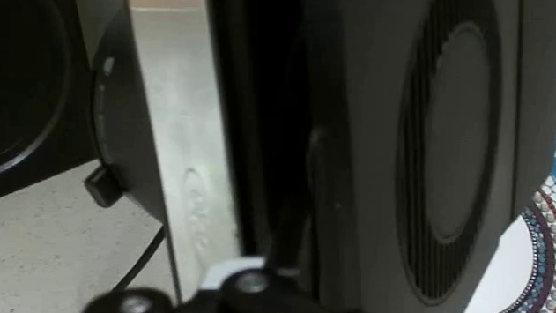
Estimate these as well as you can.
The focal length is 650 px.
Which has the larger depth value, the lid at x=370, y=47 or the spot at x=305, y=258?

the lid at x=370, y=47

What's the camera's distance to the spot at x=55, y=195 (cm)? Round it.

51 centimeters

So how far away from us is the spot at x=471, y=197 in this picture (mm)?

250 millimeters

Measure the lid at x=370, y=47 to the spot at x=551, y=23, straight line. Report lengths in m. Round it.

0.20 meters

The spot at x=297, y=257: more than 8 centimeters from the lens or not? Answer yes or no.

yes

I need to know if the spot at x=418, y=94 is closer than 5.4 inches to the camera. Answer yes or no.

no

